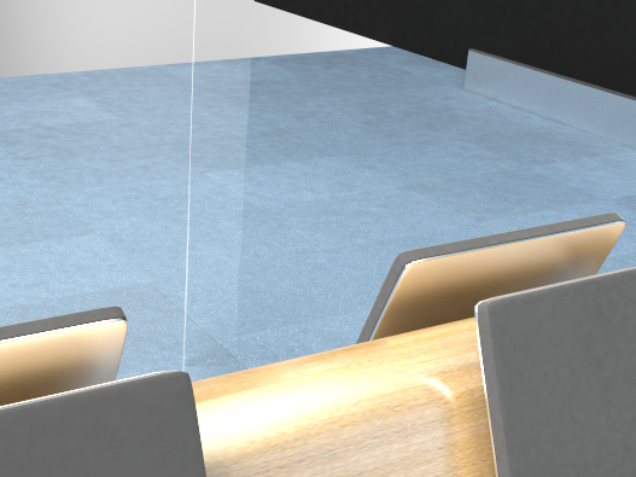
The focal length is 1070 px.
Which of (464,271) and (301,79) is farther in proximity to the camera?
(301,79)

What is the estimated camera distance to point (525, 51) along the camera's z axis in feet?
22.1

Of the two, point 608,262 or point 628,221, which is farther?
point 628,221

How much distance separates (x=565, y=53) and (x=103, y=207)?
10.8 feet

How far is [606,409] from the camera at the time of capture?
1673 millimetres

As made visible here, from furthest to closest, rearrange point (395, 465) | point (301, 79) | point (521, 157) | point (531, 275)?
point (301, 79) > point (521, 157) > point (531, 275) > point (395, 465)

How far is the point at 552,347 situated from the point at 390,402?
0.85 feet

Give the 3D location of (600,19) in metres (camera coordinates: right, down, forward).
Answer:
(1.57, -1.23, 6.23)

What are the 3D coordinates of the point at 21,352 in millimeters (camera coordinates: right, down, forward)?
(-390, 149, 1375)

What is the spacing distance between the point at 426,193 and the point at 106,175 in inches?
55.8

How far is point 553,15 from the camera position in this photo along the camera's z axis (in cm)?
651

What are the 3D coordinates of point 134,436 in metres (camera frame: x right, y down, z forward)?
(-0.22, 0.24, 1.26)

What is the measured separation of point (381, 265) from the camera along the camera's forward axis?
13.1 ft

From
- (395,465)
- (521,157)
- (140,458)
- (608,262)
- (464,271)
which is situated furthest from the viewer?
(521,157)

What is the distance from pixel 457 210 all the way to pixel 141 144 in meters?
1.60

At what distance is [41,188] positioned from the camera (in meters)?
4.49

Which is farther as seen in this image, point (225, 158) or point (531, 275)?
point (225, 158)

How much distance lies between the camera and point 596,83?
632cm

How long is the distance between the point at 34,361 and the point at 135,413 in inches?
8.7

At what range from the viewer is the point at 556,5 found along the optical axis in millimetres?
6475

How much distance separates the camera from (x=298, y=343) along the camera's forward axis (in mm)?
3346

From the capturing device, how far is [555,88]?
6075 mm

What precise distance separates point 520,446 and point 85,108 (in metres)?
4.55
